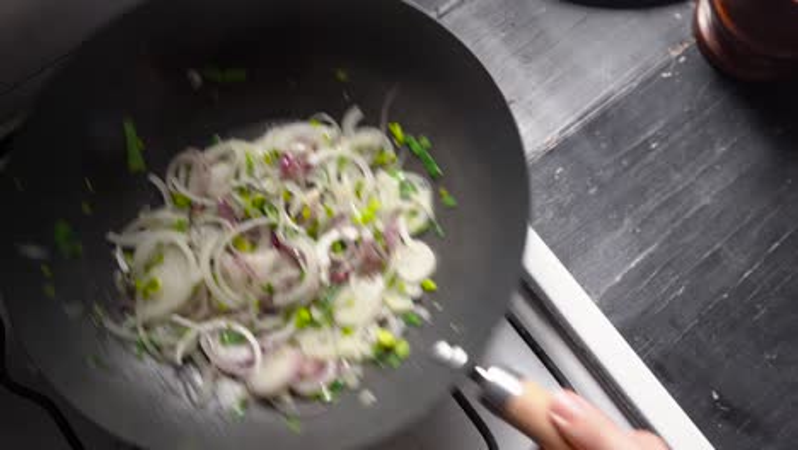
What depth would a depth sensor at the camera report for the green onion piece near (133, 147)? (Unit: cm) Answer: 62.8 centimetres
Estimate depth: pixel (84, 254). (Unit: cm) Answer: 60.1 centimetres
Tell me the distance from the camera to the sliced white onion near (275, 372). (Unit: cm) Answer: 59.0 centimetres
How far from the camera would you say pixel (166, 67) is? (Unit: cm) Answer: 63.3 centimetres
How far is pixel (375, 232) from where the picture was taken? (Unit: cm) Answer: 62.7 centimetres
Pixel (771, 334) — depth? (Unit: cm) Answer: 66.0 centimetres
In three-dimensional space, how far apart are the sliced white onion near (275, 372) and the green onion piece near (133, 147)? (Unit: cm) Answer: 14.9 centimetres
